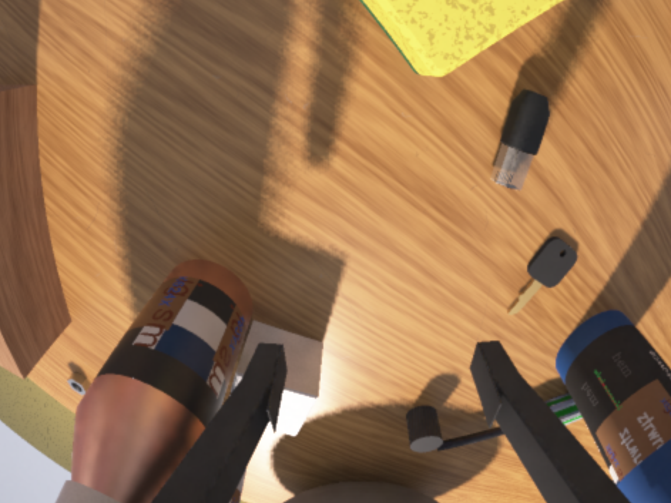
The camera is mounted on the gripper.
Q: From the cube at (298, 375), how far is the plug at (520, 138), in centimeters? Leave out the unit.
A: 13.1
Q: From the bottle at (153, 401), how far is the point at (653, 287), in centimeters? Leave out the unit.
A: 25.5
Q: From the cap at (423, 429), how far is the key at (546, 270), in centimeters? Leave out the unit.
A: 11.2
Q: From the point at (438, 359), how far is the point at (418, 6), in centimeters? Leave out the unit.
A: 16.4
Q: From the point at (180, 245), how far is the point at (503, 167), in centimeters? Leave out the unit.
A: 14.0
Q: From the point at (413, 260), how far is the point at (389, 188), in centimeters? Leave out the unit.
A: 3.4
